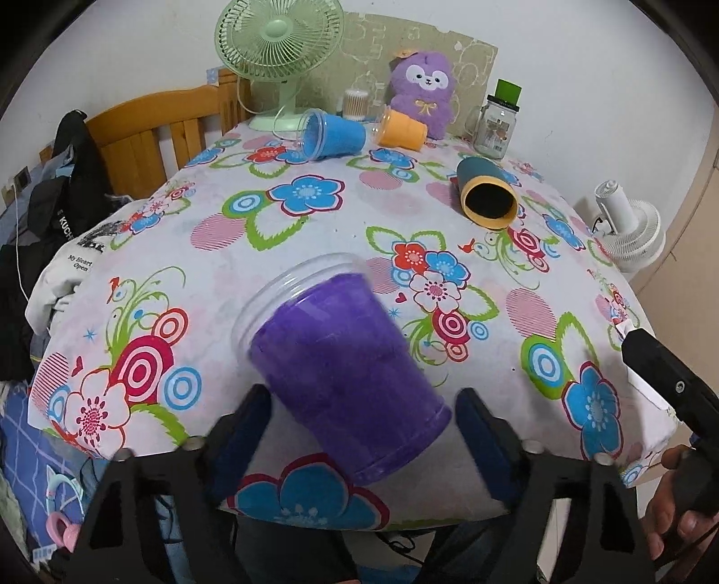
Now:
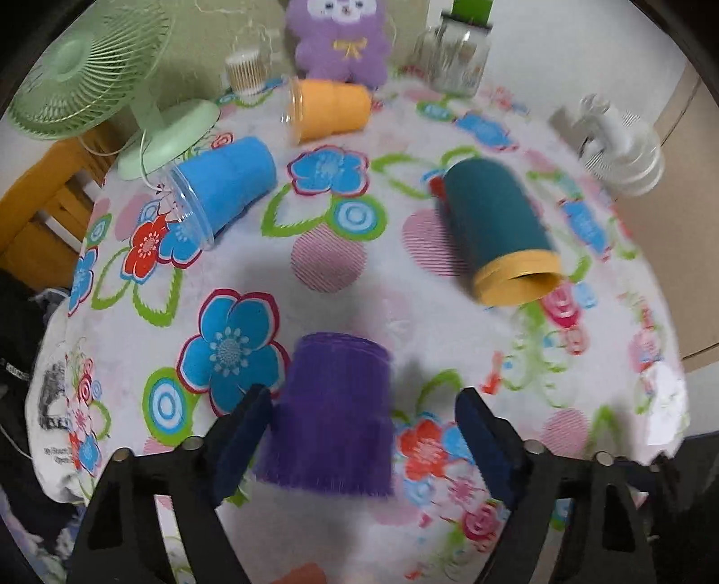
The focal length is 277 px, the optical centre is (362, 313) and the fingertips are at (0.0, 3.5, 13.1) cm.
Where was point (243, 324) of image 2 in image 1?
[321, 186]
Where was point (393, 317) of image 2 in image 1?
[410, 205]
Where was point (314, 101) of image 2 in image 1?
[395, 121]
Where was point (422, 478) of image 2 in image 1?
[405, 269]
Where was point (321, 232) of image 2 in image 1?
[380, 172]
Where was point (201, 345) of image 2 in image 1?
[290, 187]
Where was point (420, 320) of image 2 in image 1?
[425, 210]
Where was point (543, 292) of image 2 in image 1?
[508, 222]
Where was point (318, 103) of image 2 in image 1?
[397, 123]
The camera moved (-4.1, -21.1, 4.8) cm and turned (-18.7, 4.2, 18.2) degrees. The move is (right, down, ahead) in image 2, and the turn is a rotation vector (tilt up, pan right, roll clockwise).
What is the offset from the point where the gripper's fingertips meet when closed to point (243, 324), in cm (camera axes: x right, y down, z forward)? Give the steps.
Same point in image 1: (321, 186)
Lens distortion: too large to triangulate
Estimated depth ≈ 17.7 cm
Right of the camera ≈ -8.1 cm
Down from the camera ≈ 0.7 cm
From the fingertips = (right, down, depth) - fingertips = (-8.1, 0.7, 17.7) - (0.0, 3.5, 13.1) = (-8.1, -2.8, 4.6) cm
Is that point where the fingertips would close? no
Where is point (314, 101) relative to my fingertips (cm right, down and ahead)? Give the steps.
Same point in image 1: (395, 121)
Lens distortion: too large to triangulate
Estimated depth ≈ 19.1 cm
Right of the camera ≈ -4.3 cm
Down from the camera ≈ -19.0 cm
From the fingertips = (right, down, depth) - fingertips = (-4.3, -19.0, 19.1) - (0.0, 3.5, 13.1) = (-4.3, -22.5, 6.0) cm
Is that point where the fingertips would close? no
